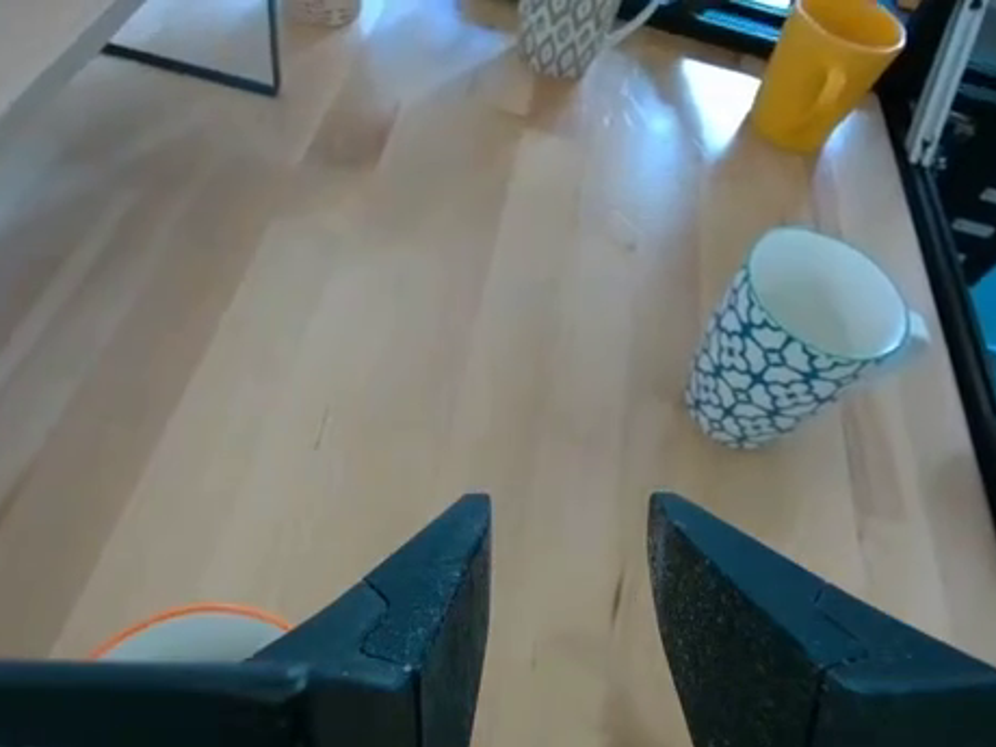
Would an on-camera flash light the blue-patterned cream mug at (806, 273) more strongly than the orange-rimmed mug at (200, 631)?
No.

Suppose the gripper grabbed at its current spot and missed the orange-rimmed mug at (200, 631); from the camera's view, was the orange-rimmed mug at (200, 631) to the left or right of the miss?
Left.

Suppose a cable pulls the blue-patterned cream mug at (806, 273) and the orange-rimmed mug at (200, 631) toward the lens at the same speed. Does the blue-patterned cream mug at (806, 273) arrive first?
No.

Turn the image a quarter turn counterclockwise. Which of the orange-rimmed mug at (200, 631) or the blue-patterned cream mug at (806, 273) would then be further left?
The blue-patterned cream mug.

